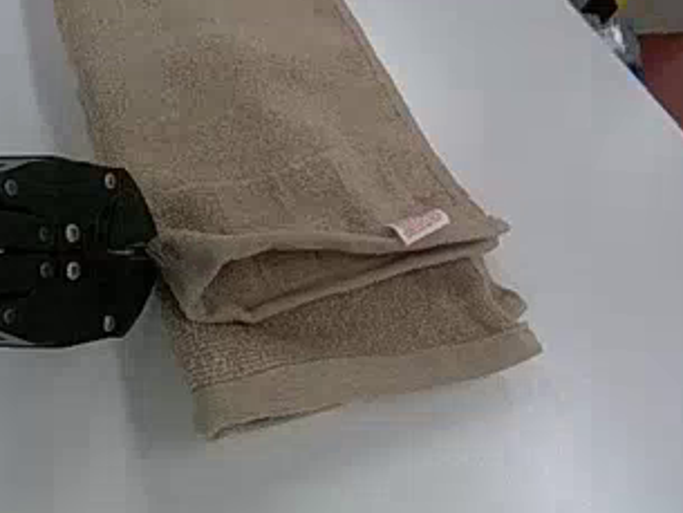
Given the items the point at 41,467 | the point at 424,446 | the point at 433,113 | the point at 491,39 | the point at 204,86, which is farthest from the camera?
the point at 491,39

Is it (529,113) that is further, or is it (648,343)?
(529,113)

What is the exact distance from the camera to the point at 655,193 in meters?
0.336

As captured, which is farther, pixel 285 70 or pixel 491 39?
pixel 491 39

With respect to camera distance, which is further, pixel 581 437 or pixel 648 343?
pixel 648 343

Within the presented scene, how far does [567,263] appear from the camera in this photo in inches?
11.13

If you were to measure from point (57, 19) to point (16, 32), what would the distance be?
2.3 centimetres

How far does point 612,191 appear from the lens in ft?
1.066

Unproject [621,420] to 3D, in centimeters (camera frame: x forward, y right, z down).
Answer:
(24.1, 13.5, 7.9)

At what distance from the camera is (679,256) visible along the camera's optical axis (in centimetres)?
31.2

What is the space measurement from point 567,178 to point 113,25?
293 mm

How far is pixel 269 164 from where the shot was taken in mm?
244

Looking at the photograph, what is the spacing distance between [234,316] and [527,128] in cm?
24.3

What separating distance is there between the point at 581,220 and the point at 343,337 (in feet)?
0.584

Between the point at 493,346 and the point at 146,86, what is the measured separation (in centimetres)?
22.3

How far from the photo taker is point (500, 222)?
0.871 feet

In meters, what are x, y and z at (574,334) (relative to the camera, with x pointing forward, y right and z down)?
(0.259, 0.121, 0.041)

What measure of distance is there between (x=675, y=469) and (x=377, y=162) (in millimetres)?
209

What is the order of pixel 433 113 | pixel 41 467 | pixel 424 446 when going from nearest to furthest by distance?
pixel 41 467, pixel 424 446, pixel 433 113

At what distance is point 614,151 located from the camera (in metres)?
0.347

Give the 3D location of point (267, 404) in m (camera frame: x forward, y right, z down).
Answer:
(0.191, -0.029, 0.058)

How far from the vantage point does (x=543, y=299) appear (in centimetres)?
26.5

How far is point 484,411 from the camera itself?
8.81 inches
